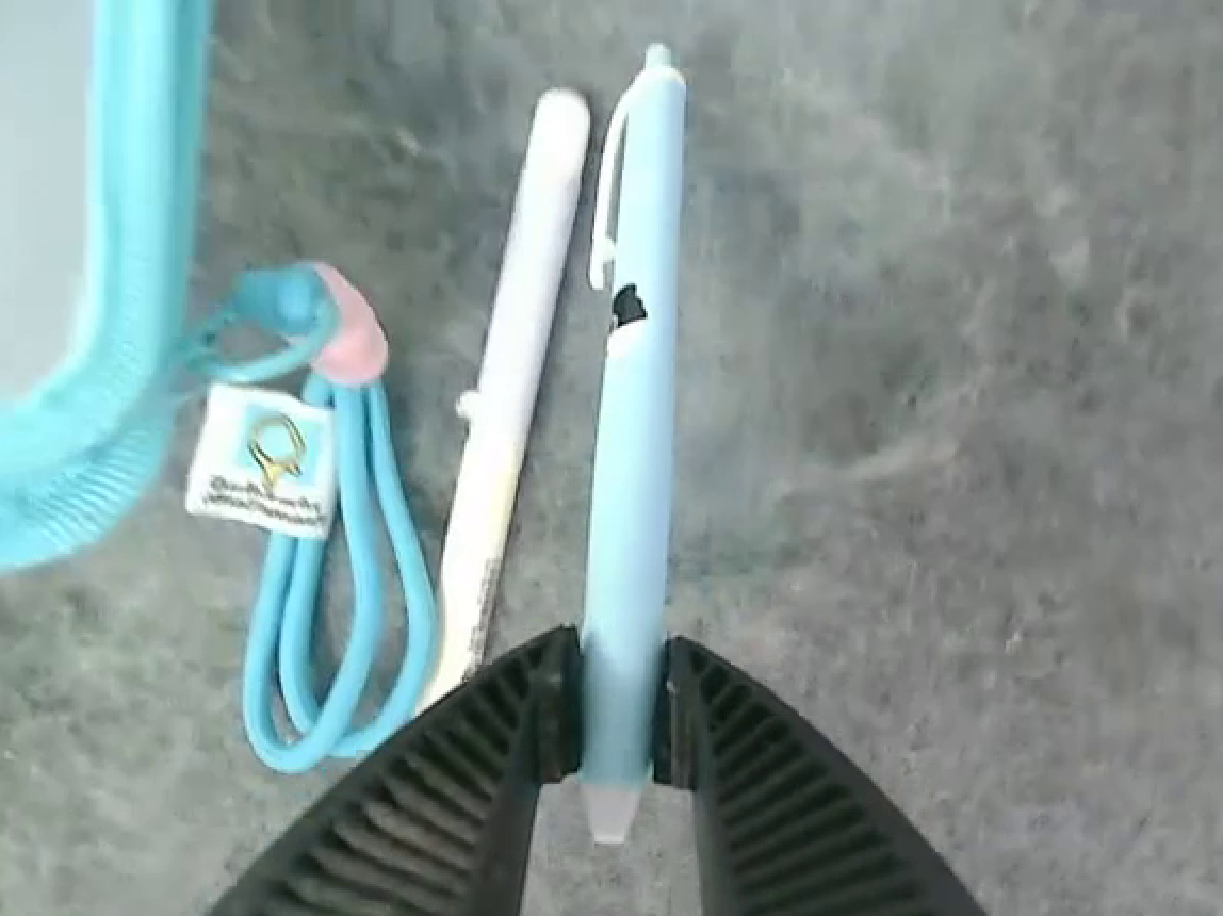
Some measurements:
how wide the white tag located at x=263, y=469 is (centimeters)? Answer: Just about 3.0cm.
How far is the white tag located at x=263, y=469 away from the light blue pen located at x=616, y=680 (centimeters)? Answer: My estimate is 11.9cm.
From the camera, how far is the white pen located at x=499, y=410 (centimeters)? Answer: The camera is 20.3cm from the white pen located at x=499, y=410.
